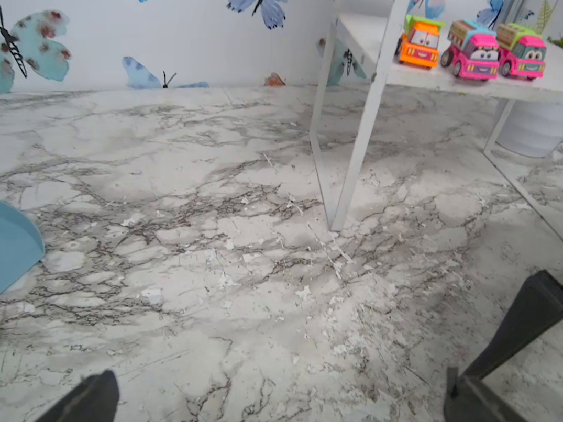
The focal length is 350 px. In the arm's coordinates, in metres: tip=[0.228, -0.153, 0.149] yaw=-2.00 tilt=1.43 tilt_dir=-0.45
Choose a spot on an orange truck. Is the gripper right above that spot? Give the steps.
Orange truck: pixel (422, 30)
Where the gripper would land: below the picture
Offset right in the picture: about 0.104 m
Offset up in the picture: about 0.240 m
Picture right, in the arm's axes = (cos(yaw), sin(yaw)) = (cos(-2.00), sin(-2.00)) = (-0.416, -0.909)
Picture up, in the arm's axes = (-sin(yaw), cos(yaw)) = (0.909, -0.416)
Move = offset right * picture right + offset up * picture up = 0.104 * (-0.416, -0.909) + 0.240 * (0.909, -0.416) = (0.175, -0.194) m
Target = tip + move = (0.228, -0.153) + (0.175, -0.194) = (0.403, -0.347) m
Length of the move = sqrt(0.175^2 + (-0.194)^2) = 0.261 m
Lined up (within 0.02 m)? 0.261 >= 0.02, so no
